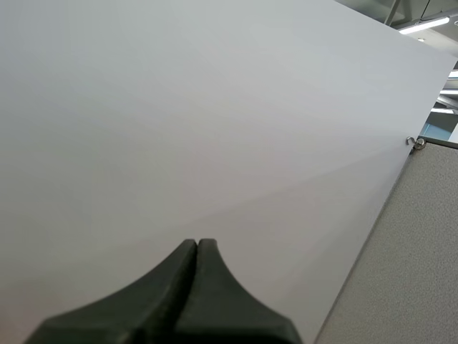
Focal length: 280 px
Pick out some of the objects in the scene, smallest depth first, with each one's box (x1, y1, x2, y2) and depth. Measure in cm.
white board: [0, 0, 454, 343]; 48.0 cm
gray fabric partition: [316, 143, 458, 344]; 48.0 cm
fluorescent ceiling light: [399, 17, 449, 34]; 298.3 cm

